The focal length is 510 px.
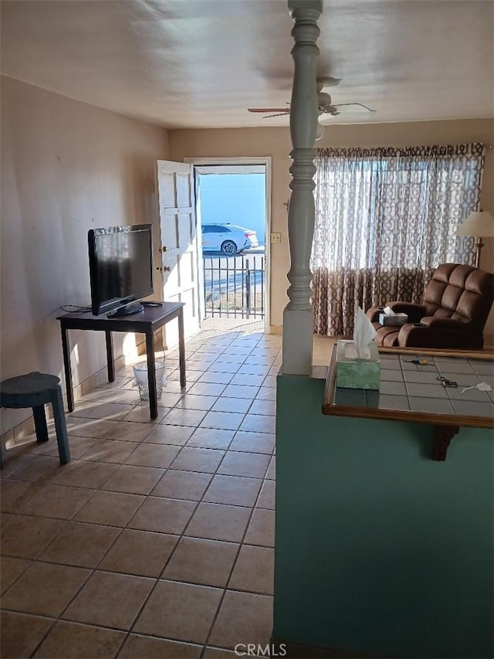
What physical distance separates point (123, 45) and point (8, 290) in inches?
66.0

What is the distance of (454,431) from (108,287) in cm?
294

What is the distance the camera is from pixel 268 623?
6.47 feet

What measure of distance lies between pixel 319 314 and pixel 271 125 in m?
2.18

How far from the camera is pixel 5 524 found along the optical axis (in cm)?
257

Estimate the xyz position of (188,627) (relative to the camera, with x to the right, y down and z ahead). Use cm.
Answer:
(-23, 115, 196)

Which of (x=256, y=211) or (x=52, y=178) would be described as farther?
(x=256, y=211)

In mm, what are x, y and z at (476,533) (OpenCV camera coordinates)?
(741, 657, 1635)

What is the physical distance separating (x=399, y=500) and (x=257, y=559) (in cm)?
93

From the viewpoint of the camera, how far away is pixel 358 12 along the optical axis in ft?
7.00

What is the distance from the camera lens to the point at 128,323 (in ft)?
12.1

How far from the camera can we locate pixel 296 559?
1.77 meters

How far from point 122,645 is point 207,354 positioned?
11.9 feet

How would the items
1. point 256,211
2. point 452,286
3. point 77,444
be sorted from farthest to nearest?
point 256,211 → point 452,286 → point 77,444

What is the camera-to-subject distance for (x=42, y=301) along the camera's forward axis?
3.68m

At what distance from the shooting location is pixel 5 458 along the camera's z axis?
3207mm

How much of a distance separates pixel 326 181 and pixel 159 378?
2.93m

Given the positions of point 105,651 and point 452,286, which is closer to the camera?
point 105,651

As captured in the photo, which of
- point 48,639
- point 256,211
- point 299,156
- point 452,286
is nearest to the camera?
point 299,156

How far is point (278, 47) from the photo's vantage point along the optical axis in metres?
2.61

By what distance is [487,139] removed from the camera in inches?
207

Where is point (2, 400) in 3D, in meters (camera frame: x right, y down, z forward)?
(-1.44, 0.42, 2.99)

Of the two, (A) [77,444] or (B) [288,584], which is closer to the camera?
(B) [288,584]
